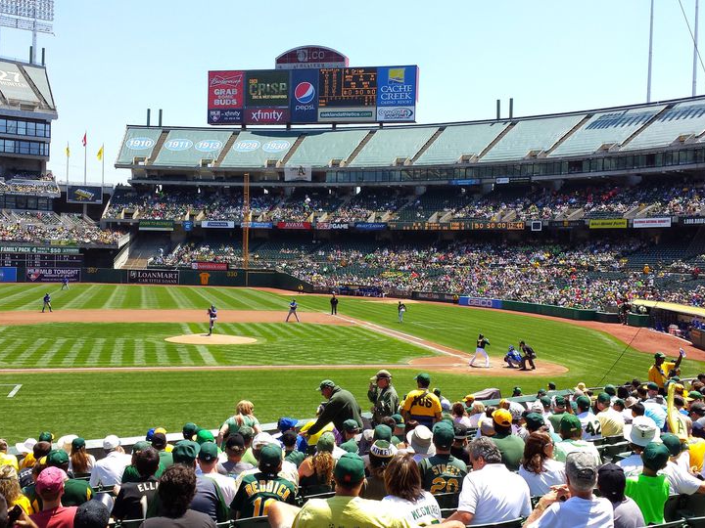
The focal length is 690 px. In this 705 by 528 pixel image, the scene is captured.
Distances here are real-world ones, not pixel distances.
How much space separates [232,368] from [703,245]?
44065 mm

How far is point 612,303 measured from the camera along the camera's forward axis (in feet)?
165

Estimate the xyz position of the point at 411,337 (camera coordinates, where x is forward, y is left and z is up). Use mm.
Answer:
(37447, -3206, -4000)

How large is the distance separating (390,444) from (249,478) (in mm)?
1325

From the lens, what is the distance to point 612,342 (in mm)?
38290

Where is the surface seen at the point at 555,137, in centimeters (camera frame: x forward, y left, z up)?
(7675, -2252, 1405)

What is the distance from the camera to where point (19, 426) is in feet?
55.8

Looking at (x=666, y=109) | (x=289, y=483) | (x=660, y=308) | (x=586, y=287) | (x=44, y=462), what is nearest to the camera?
(x=289, y=483)

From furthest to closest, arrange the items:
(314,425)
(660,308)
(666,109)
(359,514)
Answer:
(666,109), (660,308), (314,425), (359,514)

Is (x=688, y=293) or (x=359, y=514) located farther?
(x=688, y=293)

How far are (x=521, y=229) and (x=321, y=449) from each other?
6549 cm

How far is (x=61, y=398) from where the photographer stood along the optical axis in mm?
20179

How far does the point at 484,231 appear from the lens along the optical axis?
75978 millimetres

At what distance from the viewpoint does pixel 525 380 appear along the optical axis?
84.3ft

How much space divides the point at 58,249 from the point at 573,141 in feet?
183

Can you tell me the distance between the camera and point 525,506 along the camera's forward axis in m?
6.23

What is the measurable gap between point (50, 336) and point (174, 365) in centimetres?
992

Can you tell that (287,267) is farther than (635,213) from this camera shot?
Yes

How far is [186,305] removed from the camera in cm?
5197

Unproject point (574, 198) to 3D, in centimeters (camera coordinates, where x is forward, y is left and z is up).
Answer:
(7044, -2256, 672)

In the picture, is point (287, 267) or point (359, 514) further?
point (287, 267)

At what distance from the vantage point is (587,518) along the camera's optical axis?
5.08 m

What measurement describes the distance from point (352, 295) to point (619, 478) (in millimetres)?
62470
